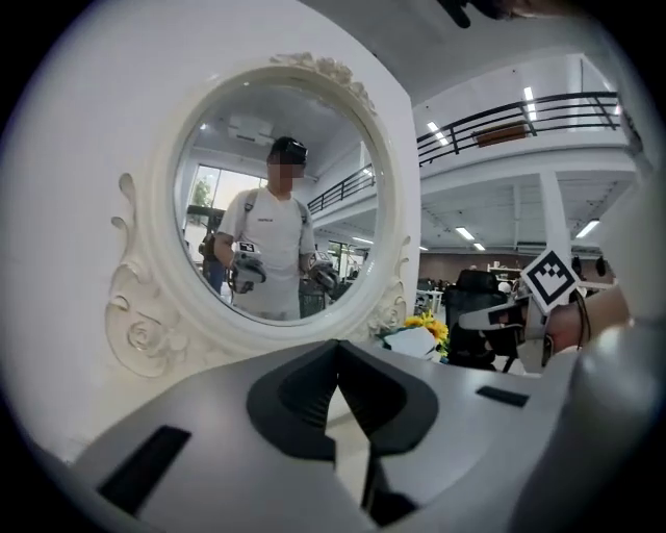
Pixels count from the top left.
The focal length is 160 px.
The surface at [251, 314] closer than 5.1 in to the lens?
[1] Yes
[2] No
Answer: 2
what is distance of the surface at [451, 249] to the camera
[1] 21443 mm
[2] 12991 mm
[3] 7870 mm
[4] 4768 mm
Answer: 4
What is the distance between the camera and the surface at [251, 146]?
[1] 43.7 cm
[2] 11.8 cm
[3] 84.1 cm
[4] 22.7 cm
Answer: 4
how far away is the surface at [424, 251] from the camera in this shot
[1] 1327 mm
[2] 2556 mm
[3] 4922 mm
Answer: 3
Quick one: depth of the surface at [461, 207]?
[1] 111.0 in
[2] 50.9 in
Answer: 1
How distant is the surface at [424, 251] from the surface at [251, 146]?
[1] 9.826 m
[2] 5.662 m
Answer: 2
